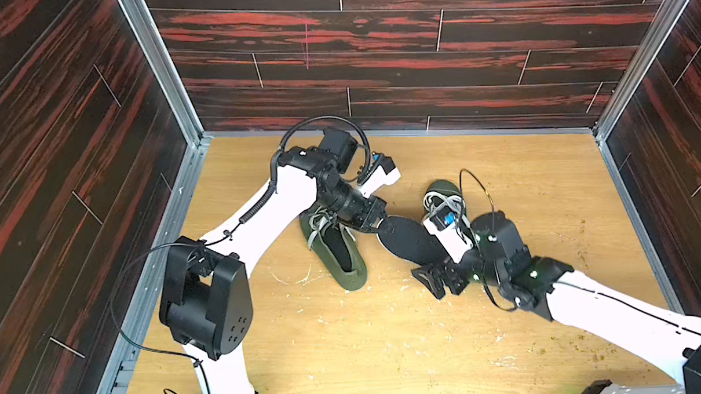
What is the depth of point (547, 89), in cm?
113.6
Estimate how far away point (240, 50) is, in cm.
103.3
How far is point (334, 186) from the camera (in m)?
0.687
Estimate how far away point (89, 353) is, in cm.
82.1
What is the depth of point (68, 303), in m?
0.760
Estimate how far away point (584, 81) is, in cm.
113.2
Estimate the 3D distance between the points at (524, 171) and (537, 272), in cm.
56.4
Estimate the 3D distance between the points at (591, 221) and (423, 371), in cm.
55.3
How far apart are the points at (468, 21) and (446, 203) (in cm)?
41.5
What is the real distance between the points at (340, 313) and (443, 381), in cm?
24.4
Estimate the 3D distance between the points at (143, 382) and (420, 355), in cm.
53.7
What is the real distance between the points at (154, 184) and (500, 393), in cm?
92.2
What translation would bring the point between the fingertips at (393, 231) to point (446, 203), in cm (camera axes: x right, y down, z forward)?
12.3, -4.4, 13.5
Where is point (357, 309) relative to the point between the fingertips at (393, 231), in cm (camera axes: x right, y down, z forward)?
-7.3, 17.7, 8.2
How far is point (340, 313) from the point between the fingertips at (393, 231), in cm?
22.7
